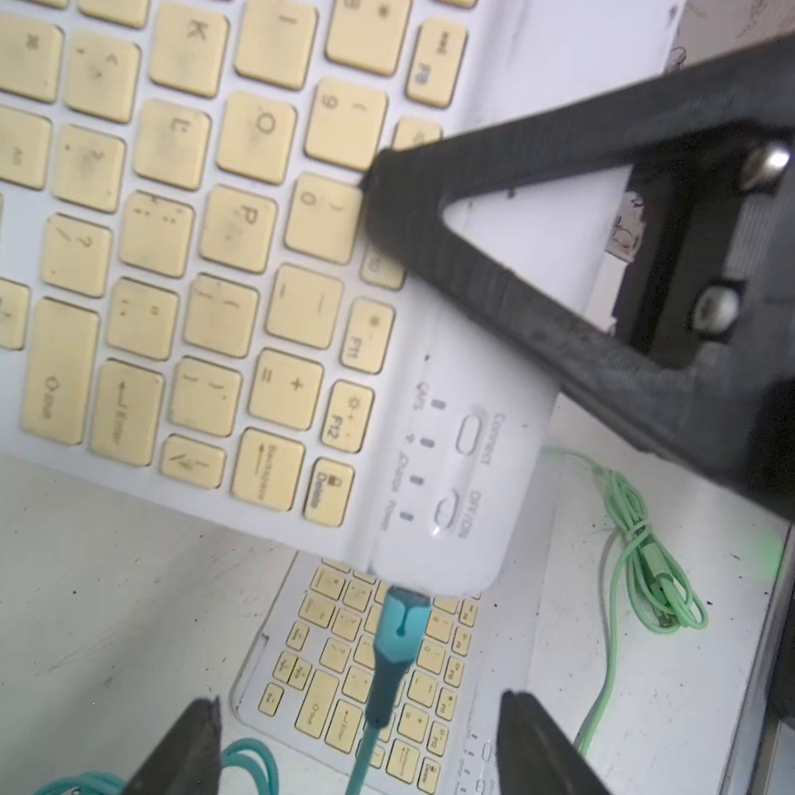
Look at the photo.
L/R offset from the jaws to the wireless keyboard at [196, 237] = 3.6 cm to the left
the wireless keyboard at [196, 237] forward separation from the jaw tips along the approach axis = 5.3 cm
the teal plug at [400, 624] sideways correction = 0.8 cm to the right
the teal plug at [400, 624] approach depth from the jaw tips = 2.4 cm
